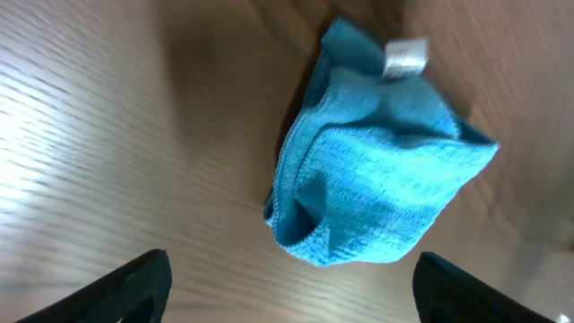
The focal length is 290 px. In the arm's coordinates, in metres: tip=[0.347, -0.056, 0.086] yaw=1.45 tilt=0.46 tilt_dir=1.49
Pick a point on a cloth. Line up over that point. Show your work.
Cloth: pixel (381, 155)
Where the gripper would land: (214, 155)
Error right in the picture ≈ 0.080 m
Error up in the picture ≈ 0.007 m
Picture right, in the arm's axes = (cos(yaw), sin(yaw)) = (cos(1.45), sin(1.45)) = (0.121, 0.993)
Picture up, in the arm's axes = (-sin(yaw), cos(yaw)) = (-0.993, 0.121)
Move = error right · picture right + error up · picture up = 0.080 · (0.121, 0.993) + 0.007 · (-0.993, 0.121) = (0.003, 0.080) m
Goal = tip + move = (0.347, -0.056) + (0.003, 0.080) = (0.350, 0.024) m
Length of the move = √(0.003² + 0.080²) = 0.080 m
Lined up to begin with (within 0.02 m)? 0.080 ≥ 0.02, so no
